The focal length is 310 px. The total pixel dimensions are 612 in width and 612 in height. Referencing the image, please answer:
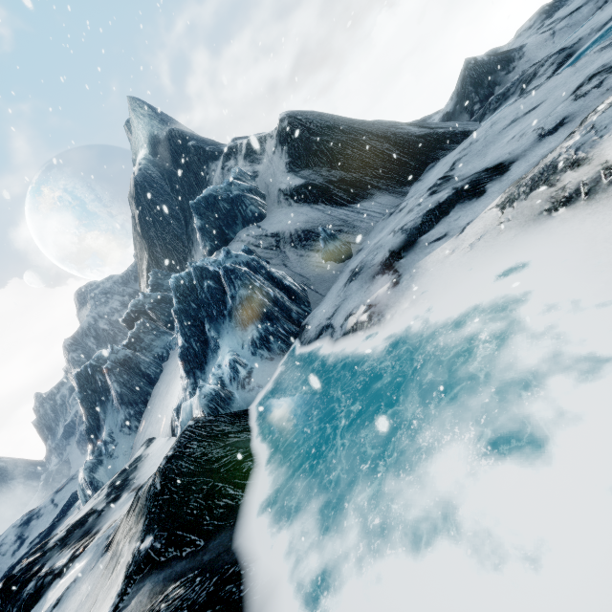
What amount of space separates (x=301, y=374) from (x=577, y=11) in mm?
31892

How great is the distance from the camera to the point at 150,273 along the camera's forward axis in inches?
1305

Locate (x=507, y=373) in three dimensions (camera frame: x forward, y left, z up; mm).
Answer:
(3768, -2478, -830)

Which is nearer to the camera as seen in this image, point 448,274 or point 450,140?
point 448,274

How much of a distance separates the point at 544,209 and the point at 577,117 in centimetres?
438

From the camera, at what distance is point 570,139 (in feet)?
19.7

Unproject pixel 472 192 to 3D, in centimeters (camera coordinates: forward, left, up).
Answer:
(859, -469, 318)

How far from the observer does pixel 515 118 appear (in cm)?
1203

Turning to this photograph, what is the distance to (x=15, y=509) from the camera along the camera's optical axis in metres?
68.1

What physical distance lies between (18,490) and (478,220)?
106 metres

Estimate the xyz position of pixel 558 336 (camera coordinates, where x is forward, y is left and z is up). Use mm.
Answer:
(3539, -2925, -348)

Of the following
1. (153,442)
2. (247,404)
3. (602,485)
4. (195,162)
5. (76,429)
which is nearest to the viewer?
(602,485)

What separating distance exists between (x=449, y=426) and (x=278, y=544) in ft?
9.49

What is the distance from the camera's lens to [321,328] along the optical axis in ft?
33.8

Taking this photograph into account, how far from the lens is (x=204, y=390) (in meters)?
10.5

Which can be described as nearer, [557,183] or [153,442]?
[557,183]

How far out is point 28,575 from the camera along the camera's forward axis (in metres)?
10.1

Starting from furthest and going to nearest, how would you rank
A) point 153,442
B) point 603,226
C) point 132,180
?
point 132,180 → point 153,442 → point 603,226

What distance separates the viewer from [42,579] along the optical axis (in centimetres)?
947

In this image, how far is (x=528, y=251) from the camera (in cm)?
505

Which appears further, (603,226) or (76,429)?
(76,429)

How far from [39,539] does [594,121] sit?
3472cm

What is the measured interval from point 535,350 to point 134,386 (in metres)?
24.2
